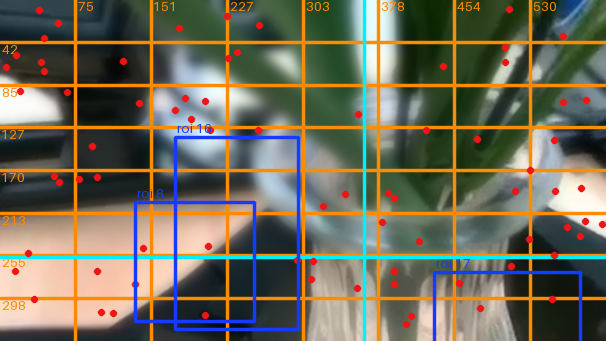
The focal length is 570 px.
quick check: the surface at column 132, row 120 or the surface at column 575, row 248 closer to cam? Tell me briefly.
The surface at column 575, row 248 is nearer the lens.
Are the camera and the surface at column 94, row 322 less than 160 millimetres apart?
no
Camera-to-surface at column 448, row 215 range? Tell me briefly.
84 millimetres or so.
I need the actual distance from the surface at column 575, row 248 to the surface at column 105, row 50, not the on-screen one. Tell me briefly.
About 278 millimetres.
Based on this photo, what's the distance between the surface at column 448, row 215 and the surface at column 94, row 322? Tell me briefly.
Around 285 millimetres, point to point.
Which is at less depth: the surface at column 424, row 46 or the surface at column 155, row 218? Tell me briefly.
I'd say the surface at column 424, row 46.
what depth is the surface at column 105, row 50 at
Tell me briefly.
It's about 305 millimetres away.
